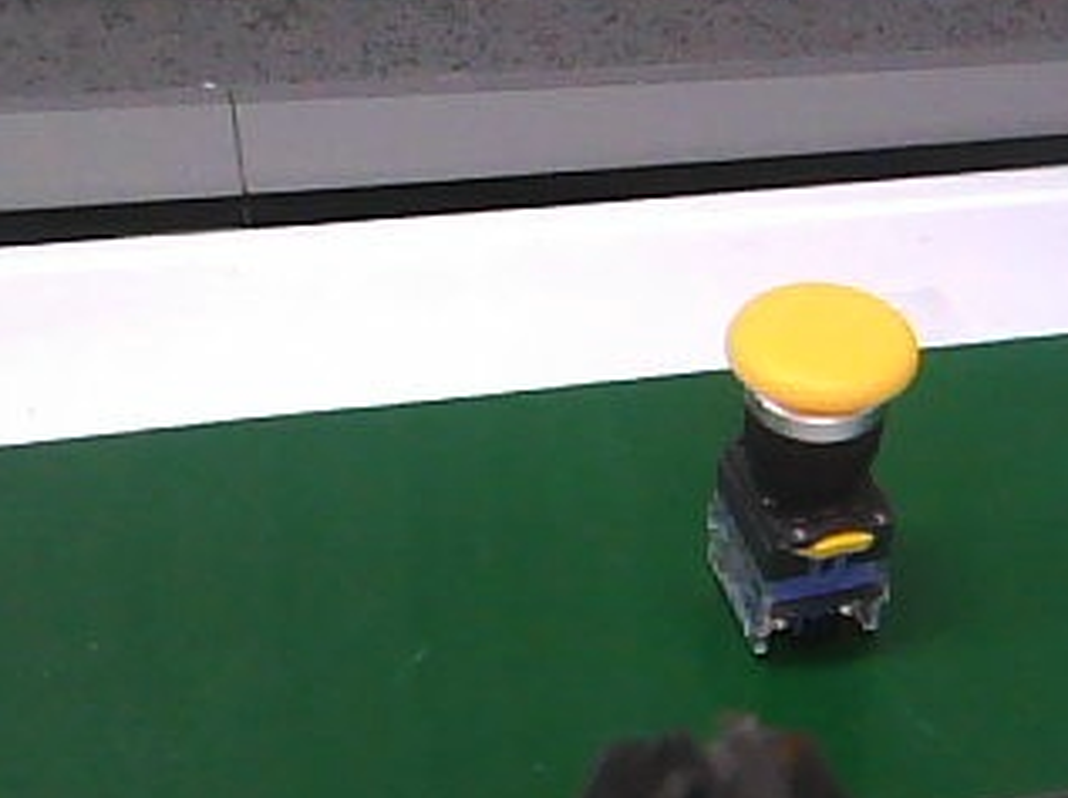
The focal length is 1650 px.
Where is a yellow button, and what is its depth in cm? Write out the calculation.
Location: (820, 348)
Endpoints: (729, 350), (918, 350)
Apparent size = 918 - 729 = 189 px
Physical size ≈ 3.6 cm
Depth = focal length × physical size / apparent size = 1650 × 3.6 / 189 = 31.4 cm
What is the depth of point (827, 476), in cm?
32.4
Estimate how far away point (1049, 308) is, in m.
0.580
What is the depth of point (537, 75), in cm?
57.8
